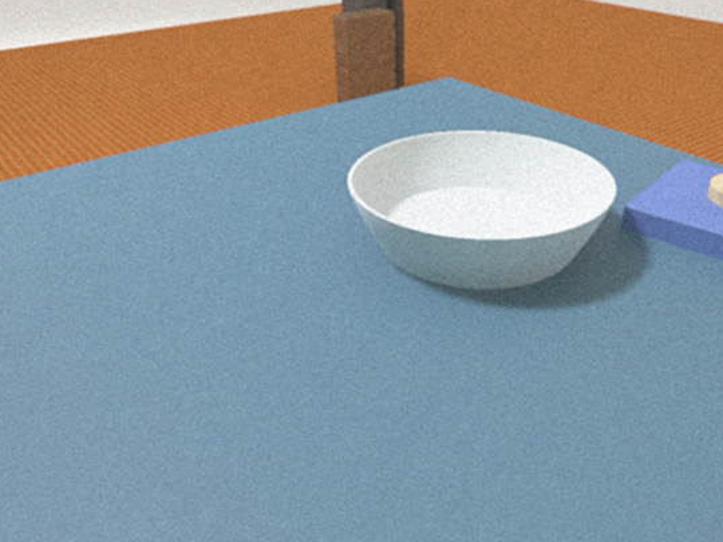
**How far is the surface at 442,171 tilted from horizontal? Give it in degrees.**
Roughly 64°

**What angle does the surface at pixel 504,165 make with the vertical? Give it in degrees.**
Roughly 25°

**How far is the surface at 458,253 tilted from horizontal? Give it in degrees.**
Roughly 68°

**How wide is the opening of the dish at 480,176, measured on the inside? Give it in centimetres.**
Roughly 11 cm

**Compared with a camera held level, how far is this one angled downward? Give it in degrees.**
Roughly 31°

